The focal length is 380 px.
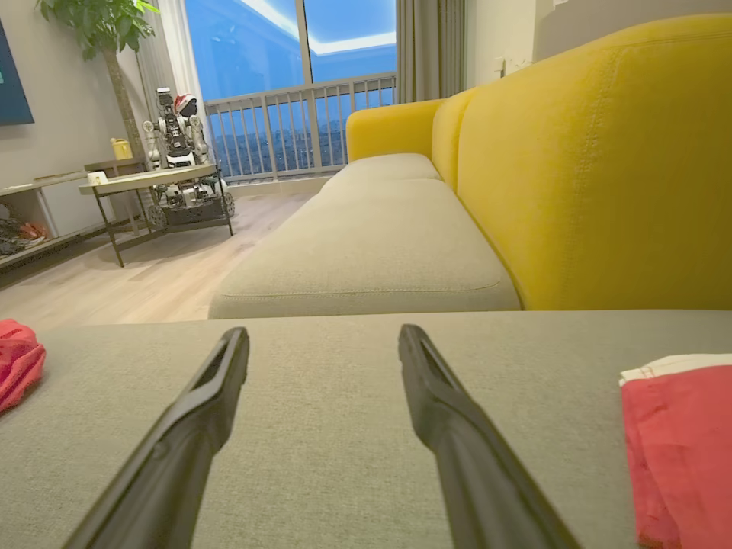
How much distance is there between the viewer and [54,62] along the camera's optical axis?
2314 millimetres

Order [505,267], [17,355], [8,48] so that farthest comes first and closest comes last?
[8,48]
[505,267]
[17,355]

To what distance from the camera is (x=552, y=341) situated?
37.4 cm

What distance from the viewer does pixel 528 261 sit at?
1.990ft

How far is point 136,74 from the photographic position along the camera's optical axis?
308.0cm

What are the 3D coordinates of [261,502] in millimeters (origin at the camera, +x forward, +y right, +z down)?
(227, -64, 141)

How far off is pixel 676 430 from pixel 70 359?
1.811ft

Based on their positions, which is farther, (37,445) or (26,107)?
(26,107)

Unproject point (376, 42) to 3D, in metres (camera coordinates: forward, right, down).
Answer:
(3.174, 0.089, -1.930)

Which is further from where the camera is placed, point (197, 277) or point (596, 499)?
point (197, 277)

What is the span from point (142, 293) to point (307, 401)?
1531 mm

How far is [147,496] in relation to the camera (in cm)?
5.9

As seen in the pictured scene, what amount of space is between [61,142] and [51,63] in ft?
1.769

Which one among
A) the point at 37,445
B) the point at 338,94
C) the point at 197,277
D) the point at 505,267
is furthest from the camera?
the point at 338,94

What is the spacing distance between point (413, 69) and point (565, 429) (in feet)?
10.625

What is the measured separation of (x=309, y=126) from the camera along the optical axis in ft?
11.162

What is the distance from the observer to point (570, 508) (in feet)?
0.720

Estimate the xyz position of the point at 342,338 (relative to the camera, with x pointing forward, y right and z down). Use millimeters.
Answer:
(395, -24, 67)

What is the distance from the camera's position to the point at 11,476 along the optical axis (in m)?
0.250

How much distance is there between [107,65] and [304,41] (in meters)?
1.597

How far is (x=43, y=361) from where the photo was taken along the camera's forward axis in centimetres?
37.3

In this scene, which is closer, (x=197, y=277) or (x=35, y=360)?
(x=35, y=360)

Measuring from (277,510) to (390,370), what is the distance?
15.0 centimetres
